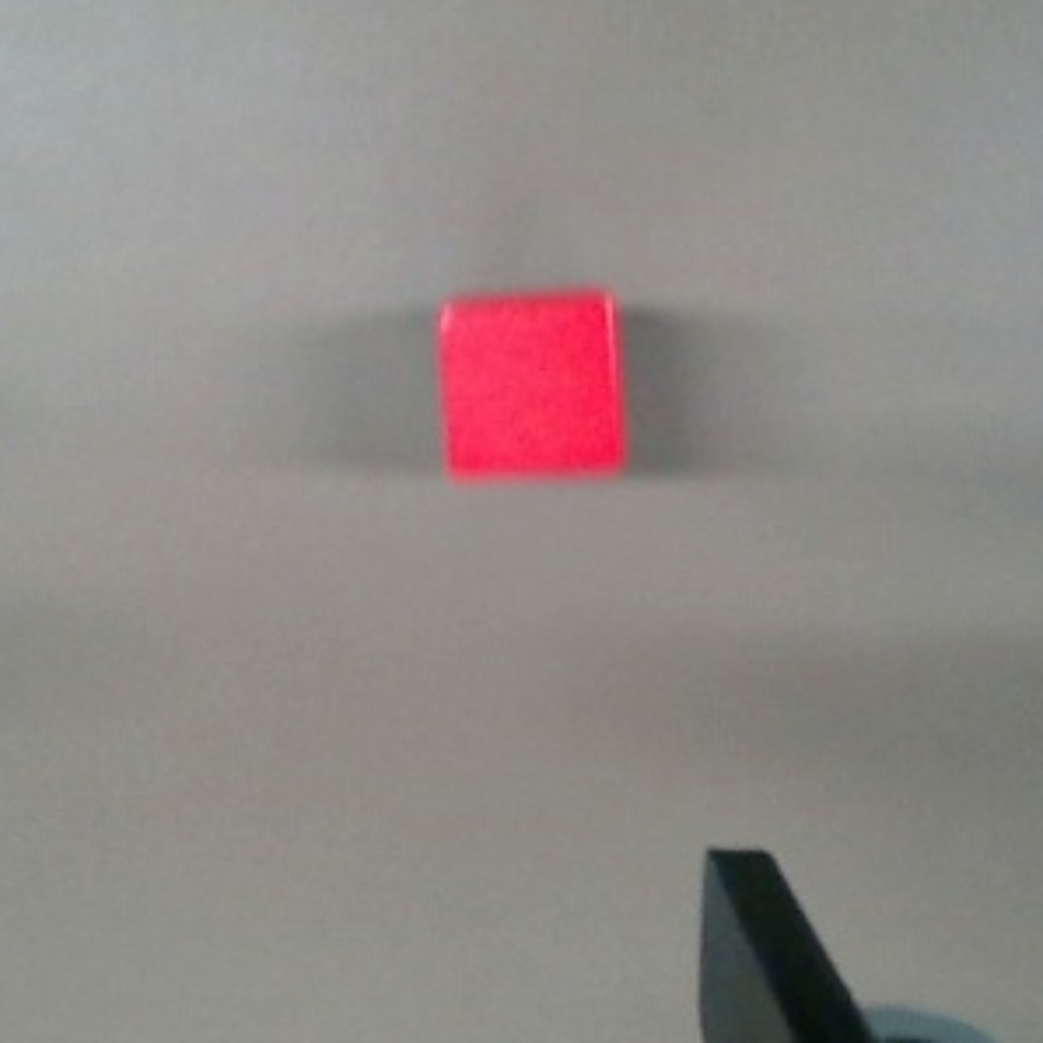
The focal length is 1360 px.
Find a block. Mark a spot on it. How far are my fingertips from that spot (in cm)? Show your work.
Where the fingertips would meet: at (319, 884), depth ~ 16.4 cm
Block: at (526, 358), depth ~ 41.6 cm
Forward = object depth - fingertip depth = 41.6 - 16.4 = 25.2 cm
Right of the fingertips ~ 4.7 cm
Down from the fingertips ~ -7.0 cm
Distance = sqrt(forward**2 + right**2 + down**2) = sqrt(25.2**2 + 4.7**2 + (-7.0)**2) = 26.6 cm
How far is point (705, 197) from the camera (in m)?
0.455
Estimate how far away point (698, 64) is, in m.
0.450
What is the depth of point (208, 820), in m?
0.503
